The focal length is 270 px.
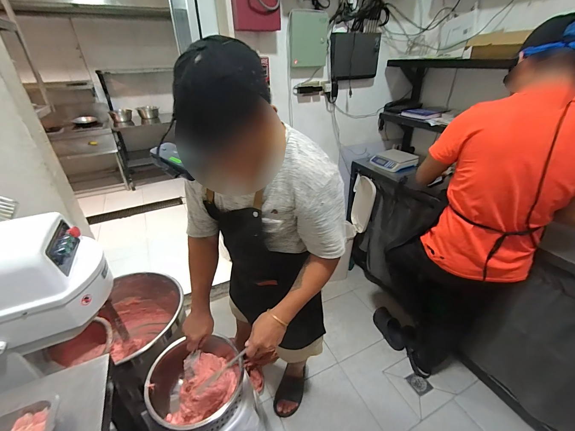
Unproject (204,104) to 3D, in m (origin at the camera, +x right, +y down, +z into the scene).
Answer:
(-0.144, -0.194, 0.463)

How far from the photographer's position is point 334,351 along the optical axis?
5.128 ft

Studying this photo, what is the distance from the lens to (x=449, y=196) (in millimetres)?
985

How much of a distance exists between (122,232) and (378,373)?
231.0cm

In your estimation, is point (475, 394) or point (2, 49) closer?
point (2, 49)

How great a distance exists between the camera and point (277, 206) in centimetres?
68.1

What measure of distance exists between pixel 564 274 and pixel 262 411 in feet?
4.446

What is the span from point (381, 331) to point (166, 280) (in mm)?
1279

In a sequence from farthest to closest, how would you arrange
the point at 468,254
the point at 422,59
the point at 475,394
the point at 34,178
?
the point at 422,59
the point at 475,394
the point at 34,178
the point at 468,254

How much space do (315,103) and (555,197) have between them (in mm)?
1169

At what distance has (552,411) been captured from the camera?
3.732 ft

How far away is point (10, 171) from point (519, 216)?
1922mm

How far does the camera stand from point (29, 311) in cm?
74.5

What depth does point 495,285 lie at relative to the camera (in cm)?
123.9

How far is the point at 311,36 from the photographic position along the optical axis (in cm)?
137.5

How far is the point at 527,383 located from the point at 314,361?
97.5cm

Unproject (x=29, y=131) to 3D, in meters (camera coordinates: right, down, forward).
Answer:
(-1.056, -0.343, 1.089)

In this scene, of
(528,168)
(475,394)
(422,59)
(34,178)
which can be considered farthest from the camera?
(422,59)

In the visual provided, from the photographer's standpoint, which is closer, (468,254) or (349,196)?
(468,254)

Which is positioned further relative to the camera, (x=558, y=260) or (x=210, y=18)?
(x=210, y=18)

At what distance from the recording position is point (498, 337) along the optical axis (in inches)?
50.32

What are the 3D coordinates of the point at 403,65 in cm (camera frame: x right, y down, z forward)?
(76.0, -98.6, 174.4)

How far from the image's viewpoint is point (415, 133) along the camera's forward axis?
2.003m
